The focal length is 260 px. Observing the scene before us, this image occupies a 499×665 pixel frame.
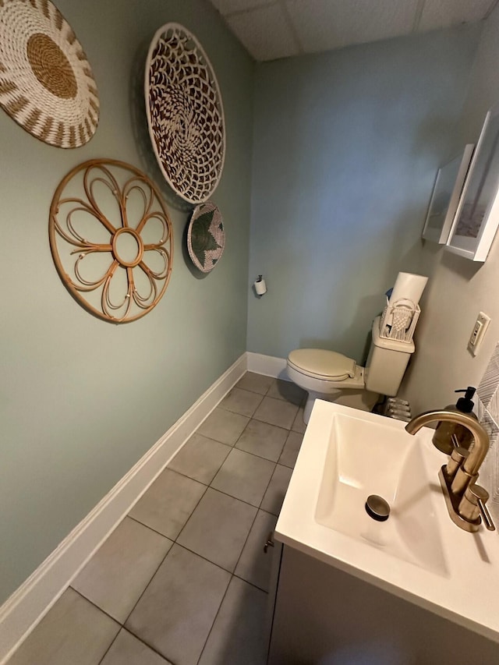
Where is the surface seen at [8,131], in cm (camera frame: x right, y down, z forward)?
(-61, -51, 66)

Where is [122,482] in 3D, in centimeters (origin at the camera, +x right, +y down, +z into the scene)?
(-60, 71, 122)

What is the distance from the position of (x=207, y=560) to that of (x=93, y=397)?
0.83 metres

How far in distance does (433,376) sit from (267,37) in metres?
1.96

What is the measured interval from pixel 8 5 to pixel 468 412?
4.62ft

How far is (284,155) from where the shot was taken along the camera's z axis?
5.82 feet

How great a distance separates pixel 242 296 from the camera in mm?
2158

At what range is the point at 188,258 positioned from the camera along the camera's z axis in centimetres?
141

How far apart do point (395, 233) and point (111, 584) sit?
7.55ft

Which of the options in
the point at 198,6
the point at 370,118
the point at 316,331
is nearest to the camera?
the point at 198,6

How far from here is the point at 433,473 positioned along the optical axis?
2.17 feet

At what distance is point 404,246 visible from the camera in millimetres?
1690

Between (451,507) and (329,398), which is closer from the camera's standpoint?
(451,507)

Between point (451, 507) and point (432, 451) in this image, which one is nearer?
point (451, 507)

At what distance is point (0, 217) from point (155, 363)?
81 centimetres

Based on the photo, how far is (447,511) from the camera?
0.58 metres

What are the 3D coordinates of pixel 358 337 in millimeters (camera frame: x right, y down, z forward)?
(841, 36, 2002)

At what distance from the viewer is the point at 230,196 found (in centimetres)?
168

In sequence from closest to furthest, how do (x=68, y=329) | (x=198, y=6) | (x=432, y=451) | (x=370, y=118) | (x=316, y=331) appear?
(x=432, y=451)
(x=68, y=329)
(x=198, y=6)
(x=370, y=118)
(x=316, y=331)

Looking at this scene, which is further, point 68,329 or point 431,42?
point 431,42

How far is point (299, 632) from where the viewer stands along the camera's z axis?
0.63 metres

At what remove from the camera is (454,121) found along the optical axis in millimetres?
1400

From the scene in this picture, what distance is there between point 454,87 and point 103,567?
282 centimetres
